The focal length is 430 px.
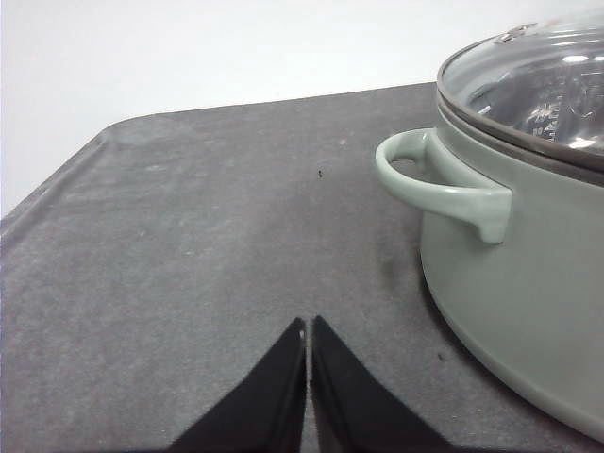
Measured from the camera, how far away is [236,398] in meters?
0.083

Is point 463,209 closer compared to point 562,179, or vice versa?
point 562,179

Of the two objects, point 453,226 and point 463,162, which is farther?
point 453,226

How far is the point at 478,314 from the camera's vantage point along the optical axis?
0.208 m

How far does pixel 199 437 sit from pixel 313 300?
239mm

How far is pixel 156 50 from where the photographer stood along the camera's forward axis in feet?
2.245

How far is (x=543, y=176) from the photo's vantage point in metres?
0.151

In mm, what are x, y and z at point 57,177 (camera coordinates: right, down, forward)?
(-332, -62, 557)

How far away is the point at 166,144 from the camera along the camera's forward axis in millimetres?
620

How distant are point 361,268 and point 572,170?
0.664 ft

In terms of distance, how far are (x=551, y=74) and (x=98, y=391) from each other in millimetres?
350

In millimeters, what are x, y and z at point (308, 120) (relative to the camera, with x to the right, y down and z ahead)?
(-9, -156, 634)

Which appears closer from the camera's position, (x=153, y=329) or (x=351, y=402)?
(x=351, y=402)

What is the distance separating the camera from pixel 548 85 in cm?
28.1

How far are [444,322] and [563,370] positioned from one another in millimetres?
103

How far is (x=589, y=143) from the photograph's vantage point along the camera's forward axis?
293 millimetres

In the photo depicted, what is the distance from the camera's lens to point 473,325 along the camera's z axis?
0.215m
